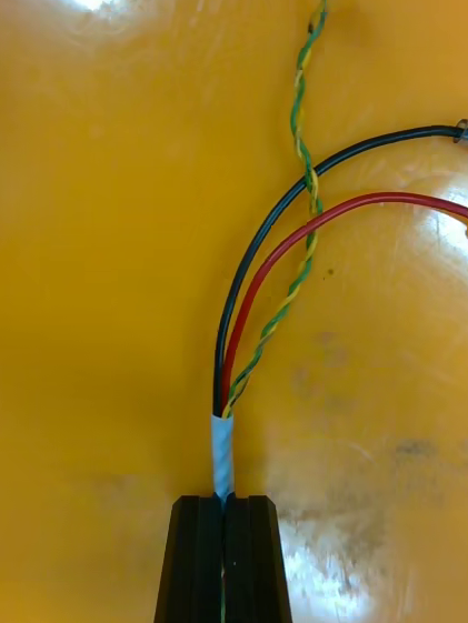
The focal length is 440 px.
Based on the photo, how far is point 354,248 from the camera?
9.3 cm

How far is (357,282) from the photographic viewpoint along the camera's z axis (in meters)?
0.095

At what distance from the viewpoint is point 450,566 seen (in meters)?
0.119

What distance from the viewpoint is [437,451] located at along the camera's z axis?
0.108 m

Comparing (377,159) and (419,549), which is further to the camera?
(419,549)

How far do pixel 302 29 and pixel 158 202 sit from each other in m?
0.043

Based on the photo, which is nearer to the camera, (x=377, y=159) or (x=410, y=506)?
(x=377, y=159)

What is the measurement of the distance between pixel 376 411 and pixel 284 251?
0.045m

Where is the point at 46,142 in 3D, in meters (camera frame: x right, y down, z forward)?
(-0.037, -0.033, 0.084)

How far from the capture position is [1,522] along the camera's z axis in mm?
110

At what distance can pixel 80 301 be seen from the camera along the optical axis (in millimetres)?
94

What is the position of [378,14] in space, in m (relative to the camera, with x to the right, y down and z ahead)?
(0.027, -0.056, 0.080)

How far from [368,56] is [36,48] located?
0.063 meters

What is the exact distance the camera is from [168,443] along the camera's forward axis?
0.344 ft

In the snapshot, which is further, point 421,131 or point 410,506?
point 410,506

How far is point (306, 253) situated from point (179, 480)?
6.2cm

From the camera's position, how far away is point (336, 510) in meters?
0.112

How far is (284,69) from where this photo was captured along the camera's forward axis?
8.3 cm

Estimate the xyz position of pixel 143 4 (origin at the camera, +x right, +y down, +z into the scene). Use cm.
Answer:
(-1.7, -5.7, 7.8)

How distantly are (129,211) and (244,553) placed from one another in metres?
0.072

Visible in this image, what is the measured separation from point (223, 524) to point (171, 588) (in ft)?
0.061
